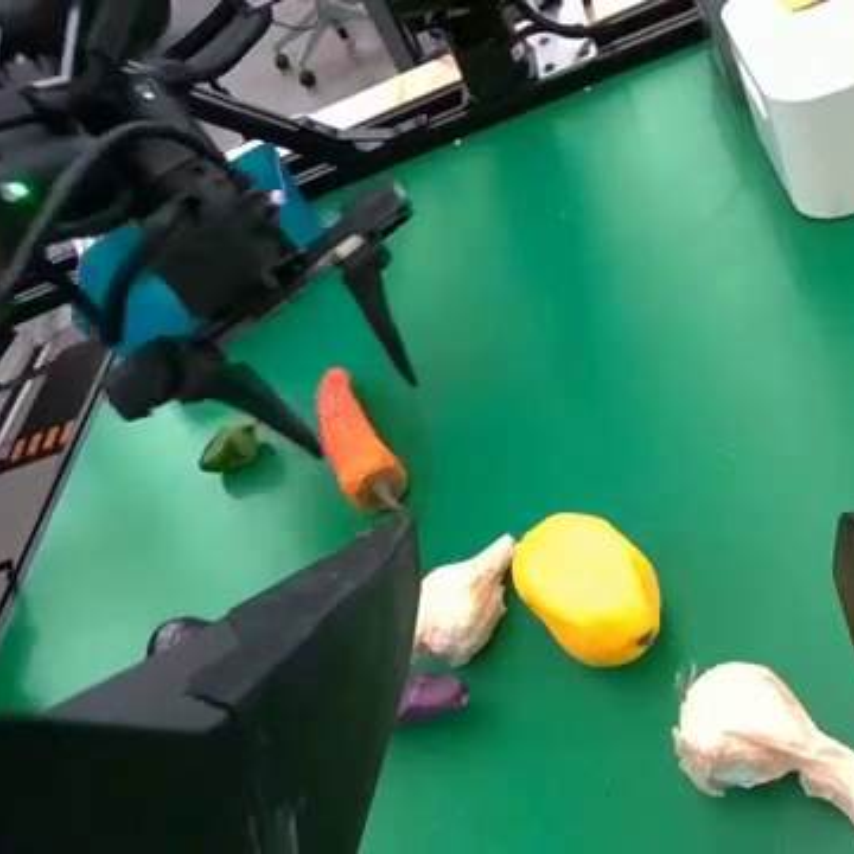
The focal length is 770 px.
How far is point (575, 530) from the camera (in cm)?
30.9
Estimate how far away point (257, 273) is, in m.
0.39
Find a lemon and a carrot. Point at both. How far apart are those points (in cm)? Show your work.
Lemon: at (584, 577), depth ≈ 29.5 cm
Carrot: at (368, 470), depth ≈ 39.7 cm
Difference across the image ≈ 11.1 cm
Depth difference = 39.7 - 29.5 = 10.2 cm
Total distance = √(difference across the image² + depth difference²) = √(11.1² + 10.2²) = 15.1 cm
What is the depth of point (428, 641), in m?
0.32
